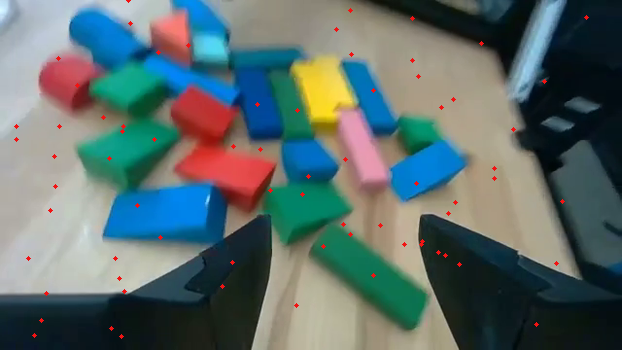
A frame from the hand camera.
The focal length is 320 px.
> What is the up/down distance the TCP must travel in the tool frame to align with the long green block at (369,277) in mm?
61 mm down
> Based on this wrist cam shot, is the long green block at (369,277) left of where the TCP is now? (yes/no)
no
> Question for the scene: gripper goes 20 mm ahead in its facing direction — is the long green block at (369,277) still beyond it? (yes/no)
yes
